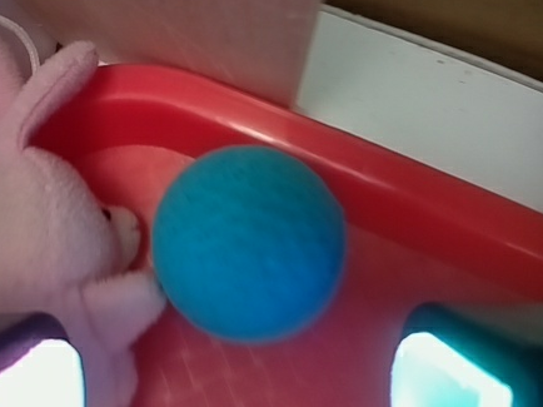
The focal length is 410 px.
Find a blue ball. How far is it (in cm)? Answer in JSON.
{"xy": [249, 231], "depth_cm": 7.8}
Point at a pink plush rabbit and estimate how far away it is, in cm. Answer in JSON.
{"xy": [40, 248], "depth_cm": 8.3}
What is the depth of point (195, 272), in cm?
8.0
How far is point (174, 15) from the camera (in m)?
0.082
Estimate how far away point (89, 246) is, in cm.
8.9
